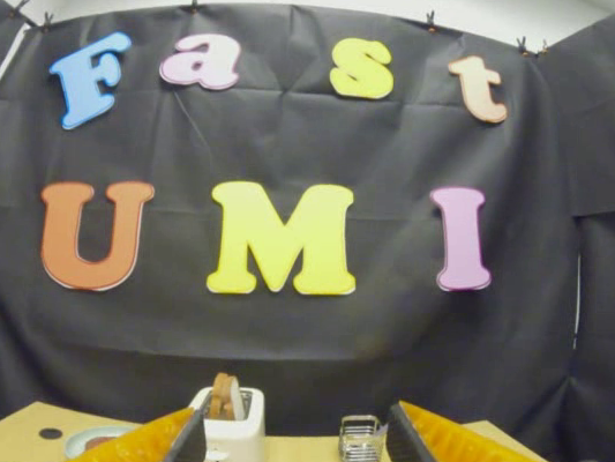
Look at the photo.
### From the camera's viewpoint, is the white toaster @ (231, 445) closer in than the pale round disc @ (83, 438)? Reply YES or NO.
YES

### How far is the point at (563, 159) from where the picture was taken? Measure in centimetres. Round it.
It's about 103 centimetres away.

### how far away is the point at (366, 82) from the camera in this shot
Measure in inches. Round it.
About 39 inches from the camera.

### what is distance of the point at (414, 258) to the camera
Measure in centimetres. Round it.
89 centimetres from the camera.

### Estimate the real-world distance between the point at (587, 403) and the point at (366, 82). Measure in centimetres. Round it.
~128 centimetres

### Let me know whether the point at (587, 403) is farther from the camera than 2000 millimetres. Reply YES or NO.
NO

